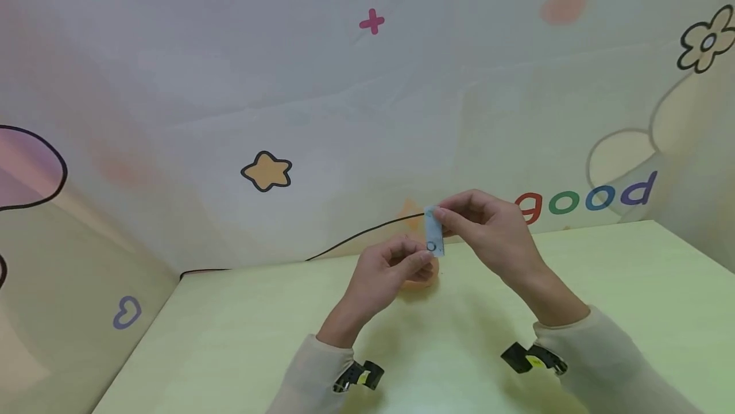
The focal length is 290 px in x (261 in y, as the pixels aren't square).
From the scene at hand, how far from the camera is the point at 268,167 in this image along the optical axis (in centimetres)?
51.3

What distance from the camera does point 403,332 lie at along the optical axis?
46.3cm

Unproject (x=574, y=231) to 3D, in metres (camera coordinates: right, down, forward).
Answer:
(0.435, 0.054, 0.605)

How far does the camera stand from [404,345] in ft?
1.454

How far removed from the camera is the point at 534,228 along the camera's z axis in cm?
60.2

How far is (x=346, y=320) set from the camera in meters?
0.324

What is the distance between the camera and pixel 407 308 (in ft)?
1.650

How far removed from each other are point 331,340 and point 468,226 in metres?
0.204

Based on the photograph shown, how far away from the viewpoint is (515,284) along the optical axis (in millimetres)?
294

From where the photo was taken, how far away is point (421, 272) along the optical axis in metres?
0.384

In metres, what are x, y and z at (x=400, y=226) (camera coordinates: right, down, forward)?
(0.076, 0.041, 0.598)

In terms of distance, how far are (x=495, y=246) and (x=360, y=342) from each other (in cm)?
28.7

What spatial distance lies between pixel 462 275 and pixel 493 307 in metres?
0.092

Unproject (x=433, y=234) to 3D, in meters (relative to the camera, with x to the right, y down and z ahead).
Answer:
(0.087, 0.037, 0.364)

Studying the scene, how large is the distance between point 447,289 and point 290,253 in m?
0.337

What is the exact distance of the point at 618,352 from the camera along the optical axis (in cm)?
25.1

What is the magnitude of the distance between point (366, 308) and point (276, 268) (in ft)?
1.236
